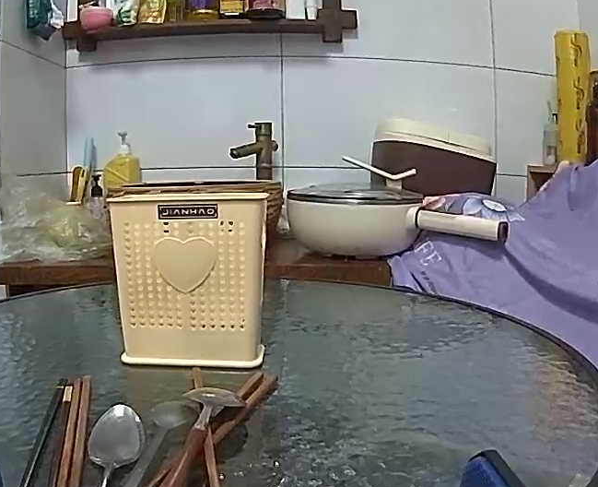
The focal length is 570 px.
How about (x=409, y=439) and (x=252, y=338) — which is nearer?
(x=409, y=439)

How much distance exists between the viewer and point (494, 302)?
3.150 ft

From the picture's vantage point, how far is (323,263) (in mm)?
1084

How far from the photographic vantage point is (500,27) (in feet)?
4.80

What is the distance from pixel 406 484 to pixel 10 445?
0.27 meters

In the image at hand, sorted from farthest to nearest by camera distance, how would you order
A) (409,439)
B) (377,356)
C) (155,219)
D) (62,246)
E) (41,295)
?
(62,246)
(41,295)
(377,356)
(155,219)
(409,439)

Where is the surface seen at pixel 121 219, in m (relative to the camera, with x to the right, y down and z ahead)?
(-0.157, -0.022, 0.488)

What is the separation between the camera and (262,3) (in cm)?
131.1

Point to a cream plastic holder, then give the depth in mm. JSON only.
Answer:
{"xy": [188, 278], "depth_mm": 496}

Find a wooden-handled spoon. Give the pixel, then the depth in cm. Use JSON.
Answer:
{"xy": [188, 461], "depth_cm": 30.8}

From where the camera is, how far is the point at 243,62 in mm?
1453

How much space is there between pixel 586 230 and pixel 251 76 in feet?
2.99

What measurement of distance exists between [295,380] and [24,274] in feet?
2.53

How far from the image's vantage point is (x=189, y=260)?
49.2cm

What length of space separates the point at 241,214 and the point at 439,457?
258 millimetres

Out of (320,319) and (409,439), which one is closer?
(409,439)

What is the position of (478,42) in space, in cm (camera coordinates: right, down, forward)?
(51.0, -56.0, 146.6)

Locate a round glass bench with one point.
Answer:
[416, 358]

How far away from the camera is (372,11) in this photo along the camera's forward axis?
4.749ft

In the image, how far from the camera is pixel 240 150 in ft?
4.42

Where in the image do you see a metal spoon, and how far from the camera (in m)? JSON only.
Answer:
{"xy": [107, 465], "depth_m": 0.312}
